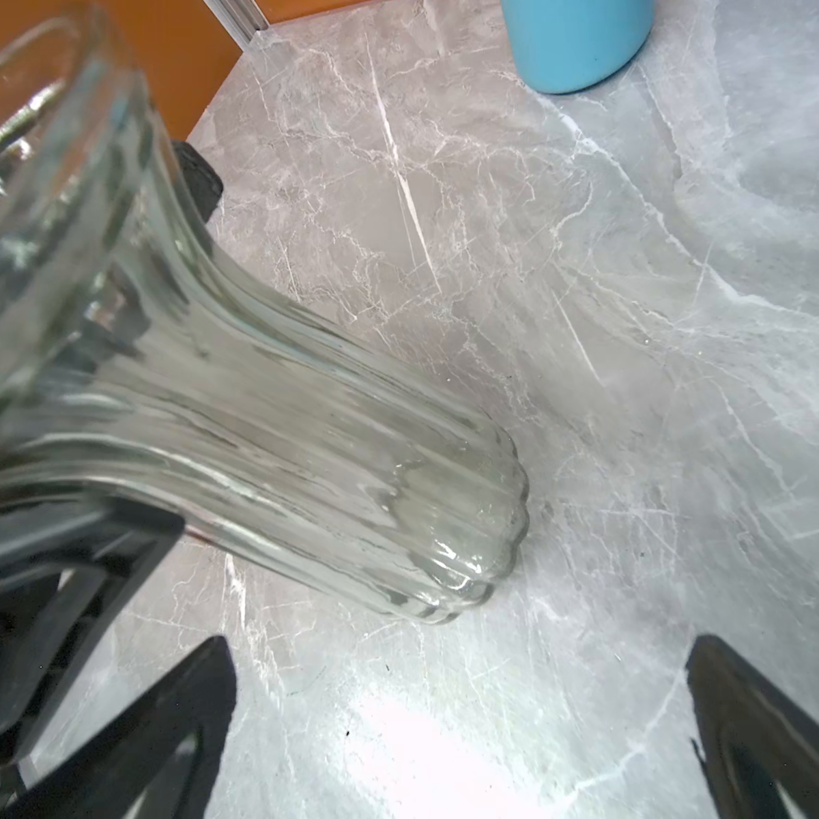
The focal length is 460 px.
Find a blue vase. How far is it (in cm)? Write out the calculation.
Position in the image: (573, 38)
Opposite edges: (511, 46), (640, 46)
Span in pixels = 640 - 511 = 129 px
Actual span ≈ 8.7 cm
Depth = focal length * actual span / span in pixels = 460 * 8.7 / 129 = 31.0 cm
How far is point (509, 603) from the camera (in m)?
0.22
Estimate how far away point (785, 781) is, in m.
0.07
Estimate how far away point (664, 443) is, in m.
0.22
